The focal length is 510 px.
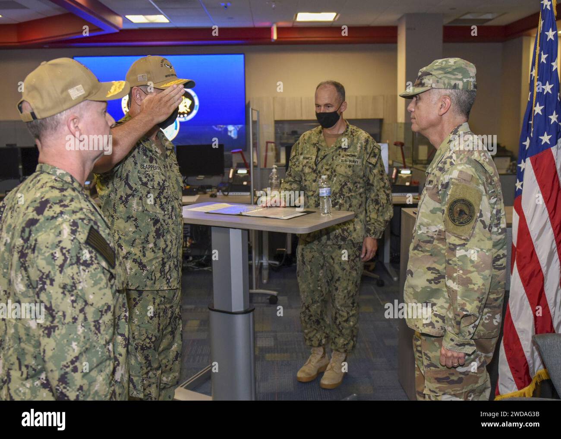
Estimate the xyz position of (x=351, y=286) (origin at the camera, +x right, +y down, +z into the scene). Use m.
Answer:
(0.40, 0.38, 2.85)

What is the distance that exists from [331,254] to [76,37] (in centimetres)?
701

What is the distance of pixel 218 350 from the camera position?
222cm

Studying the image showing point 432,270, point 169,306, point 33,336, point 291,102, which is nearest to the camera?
point 33,336

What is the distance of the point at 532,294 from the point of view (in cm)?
224

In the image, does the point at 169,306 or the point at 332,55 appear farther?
the point at 332,55

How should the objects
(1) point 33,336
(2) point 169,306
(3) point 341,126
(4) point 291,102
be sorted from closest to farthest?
(1) point 33,336, (2) point 169,306, (3) point 341,126, (4) point 291,102

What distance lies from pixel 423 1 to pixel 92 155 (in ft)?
21.5

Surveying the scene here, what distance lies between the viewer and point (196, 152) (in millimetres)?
5629

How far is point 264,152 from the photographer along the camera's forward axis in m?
7.77

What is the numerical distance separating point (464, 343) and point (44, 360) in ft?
3.94

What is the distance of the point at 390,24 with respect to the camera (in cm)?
845

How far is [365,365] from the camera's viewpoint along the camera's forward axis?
3.16 meters

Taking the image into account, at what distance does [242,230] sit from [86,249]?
1093 mm

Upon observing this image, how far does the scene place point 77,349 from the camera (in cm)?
106

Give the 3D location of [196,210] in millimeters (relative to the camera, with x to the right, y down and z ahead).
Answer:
(-376, -42, 2268)

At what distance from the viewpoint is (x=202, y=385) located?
2932mm

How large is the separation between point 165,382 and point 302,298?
1.02 metres

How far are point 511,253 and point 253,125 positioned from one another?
3.08 m

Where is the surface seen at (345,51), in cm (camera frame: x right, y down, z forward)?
(117, -302, 912)

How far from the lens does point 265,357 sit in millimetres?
3283

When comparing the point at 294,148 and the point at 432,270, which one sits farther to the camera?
the point at 294,148

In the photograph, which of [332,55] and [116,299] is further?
[332,55]
